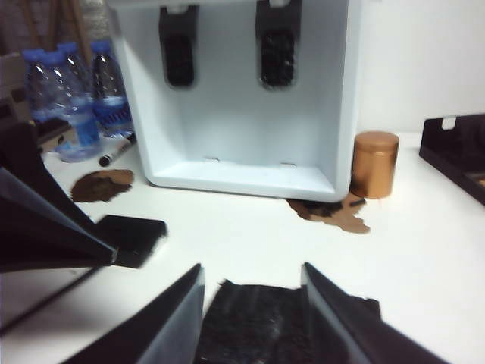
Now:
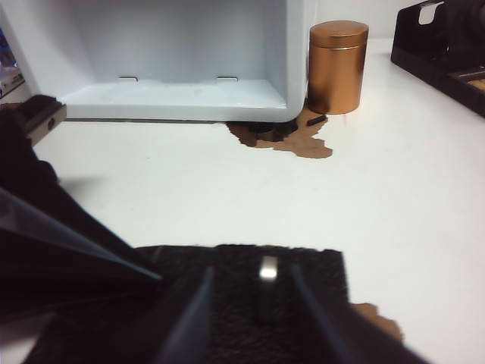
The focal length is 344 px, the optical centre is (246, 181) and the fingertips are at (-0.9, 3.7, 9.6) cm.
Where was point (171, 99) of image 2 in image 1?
[246, 178]
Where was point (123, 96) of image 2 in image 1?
[209, 174]
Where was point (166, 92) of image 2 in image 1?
[241, 173]
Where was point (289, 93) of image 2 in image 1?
[337, 182]
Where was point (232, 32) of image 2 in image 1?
[295, 134]
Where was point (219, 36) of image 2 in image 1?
[285, 135]
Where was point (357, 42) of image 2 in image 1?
[390, 149]
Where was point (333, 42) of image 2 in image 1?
[372, 149]
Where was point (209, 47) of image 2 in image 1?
[276, 142]
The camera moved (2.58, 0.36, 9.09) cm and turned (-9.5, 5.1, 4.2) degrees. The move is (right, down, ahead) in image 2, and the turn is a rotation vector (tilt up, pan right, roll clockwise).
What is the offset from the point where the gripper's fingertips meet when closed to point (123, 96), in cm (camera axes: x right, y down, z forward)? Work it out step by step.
Match in image 1: (209, 174)
Lens distortion: small
Corrected for the turn = (209, 174) rotated by (9.5, -5.1, -4.2) degrees = (174, 120)
Disparity in x = 174 - 123 = 51 px
Pixels from centre = 174 - 246 = -72 px
Depth = (focal length × move right - pixels from centre × move ahead) / disparity = (344 × 2.58 - (-72) × 9.09) / 51 = (887.52 - (-654.48)) / 51 = 1542 / 51 = 30.2 cm
Right of the camera = (x - centre x) × depth / focal length = (123 - 246) × 30.2 / 344 = -10.8 cm
Down from the camera = (y - centre y) × depth / focal length = (96 - 181) × 30.2 / 344 = -7.5 cm
Offset = (right, down, depth) - fingertips = (-10.8, -7.5, 30.2) - (-0.9, 3.7, 9.6) = (-9.9, -11.2, 20.6) cm
Is that point where the fingertips would close? no
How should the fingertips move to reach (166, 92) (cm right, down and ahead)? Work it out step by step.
Match in image 1: (241, 173)
Lens distortion: small
Corrected for the turn = (241, 173) rotated by (9.5, -5.1, -4.2) degrees = (207, 117)
Disparity in x = 207 - 166 = 41 px
Pixels from centre = 207 - 246 = -39 px
Depth = (focal length × move right - pixels from centre × move ahead) / disparity = (344 × 2.58 - (-39) × 9.09) / 41 = (887.52 - (-354.51)) / 41 = 1242.03 / 41 = 30.3 cm
Right of the camera = (x - centre x) × depth / focal length = (166 - 246) × 30.3 / 344 = -7.0 cm
Down from the camera = (y - centre y) × depth / focal length = (92 - 181) × 30.3 / 344 = -7.8 cm
Offset = (right, down, depth) - fingertips = (-7.0, -7.8, 30.3) - (-0.9, 3.7, 9.6) = (-6.1, -11.5, 20.7) cm
Is that point where the fingertips would close? no
